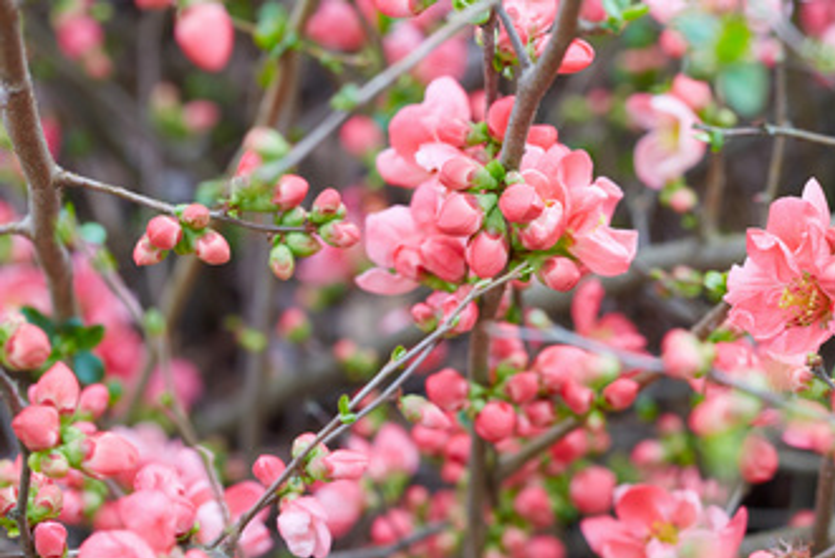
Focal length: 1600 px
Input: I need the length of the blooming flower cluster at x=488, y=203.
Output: about 6.8 cm
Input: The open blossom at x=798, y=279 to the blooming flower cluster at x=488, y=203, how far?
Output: about 8.2 cm
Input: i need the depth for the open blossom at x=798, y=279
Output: about 41.4 cm
